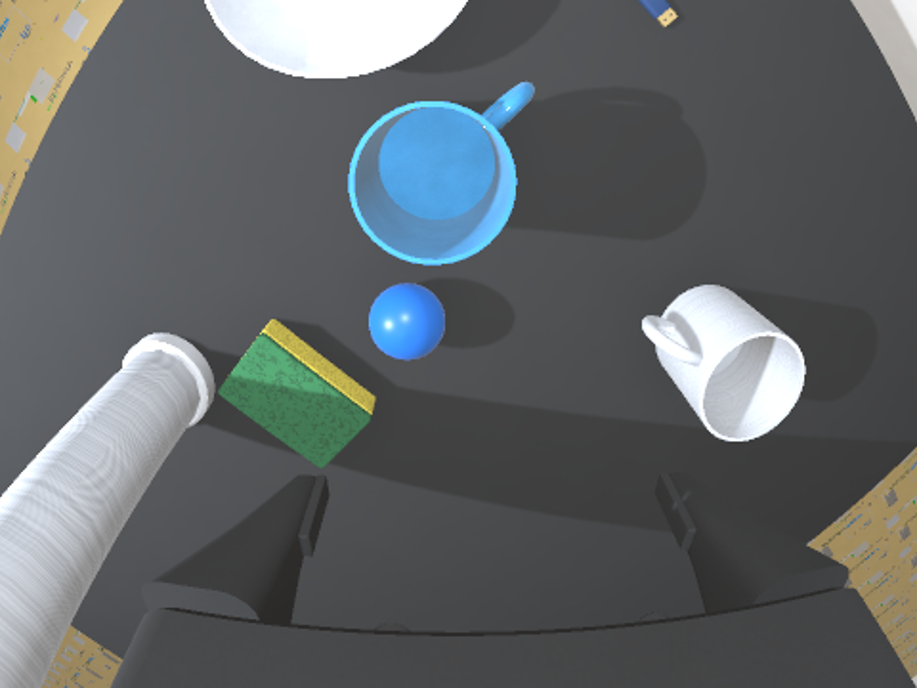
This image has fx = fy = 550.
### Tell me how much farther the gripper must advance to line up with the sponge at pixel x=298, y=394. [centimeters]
27.8 cm

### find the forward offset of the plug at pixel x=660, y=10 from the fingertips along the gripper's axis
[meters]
0.302 m

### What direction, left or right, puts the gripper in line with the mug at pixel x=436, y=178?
left

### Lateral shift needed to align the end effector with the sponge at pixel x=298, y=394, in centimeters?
13.0 cm left

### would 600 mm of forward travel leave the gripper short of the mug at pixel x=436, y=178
no

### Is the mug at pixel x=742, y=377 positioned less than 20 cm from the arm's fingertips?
no

